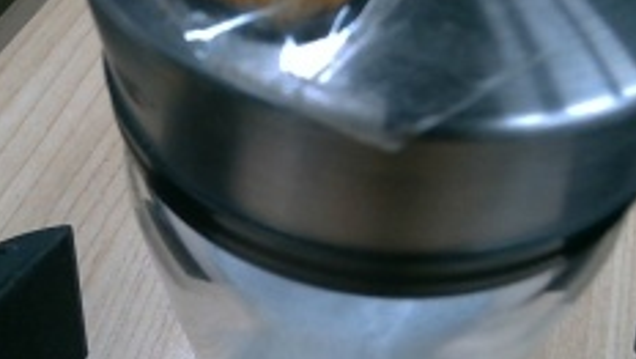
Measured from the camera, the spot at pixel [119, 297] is 16 centimetres away.
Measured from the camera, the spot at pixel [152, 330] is 16 centimetres away.
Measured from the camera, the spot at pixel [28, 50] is 22 centimetres away.
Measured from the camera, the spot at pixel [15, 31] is 23 centimetres away.
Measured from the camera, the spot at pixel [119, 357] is 15 centimetres away.
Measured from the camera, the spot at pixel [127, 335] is 15 centimetres away.
